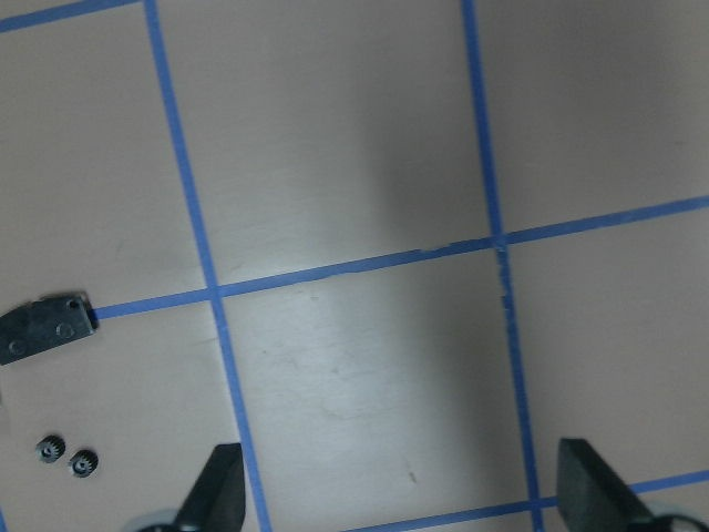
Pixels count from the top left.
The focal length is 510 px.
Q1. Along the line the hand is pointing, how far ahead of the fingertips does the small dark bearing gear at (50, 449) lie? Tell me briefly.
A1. 27.1 cm or so.

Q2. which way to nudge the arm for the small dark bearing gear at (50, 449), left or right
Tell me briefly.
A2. Left, as far as I can tell.

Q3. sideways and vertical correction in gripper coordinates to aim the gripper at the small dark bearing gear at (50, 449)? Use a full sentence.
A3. It's 28.2 cm left and 13.3 cm down in the gripper's frame.

